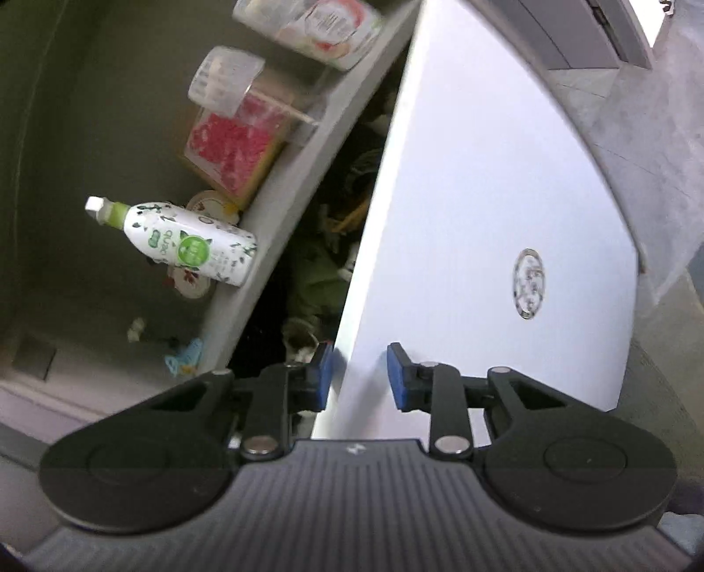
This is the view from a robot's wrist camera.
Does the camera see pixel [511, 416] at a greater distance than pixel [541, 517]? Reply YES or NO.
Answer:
YES
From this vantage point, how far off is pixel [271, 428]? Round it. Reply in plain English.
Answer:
The distance from the camera to pixel [271, 428] is 7 cm.
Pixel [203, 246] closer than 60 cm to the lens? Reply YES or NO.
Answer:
YES
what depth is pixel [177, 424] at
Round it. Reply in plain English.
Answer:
Pixel [177, 424] appears at a camera distance of 6 cm.
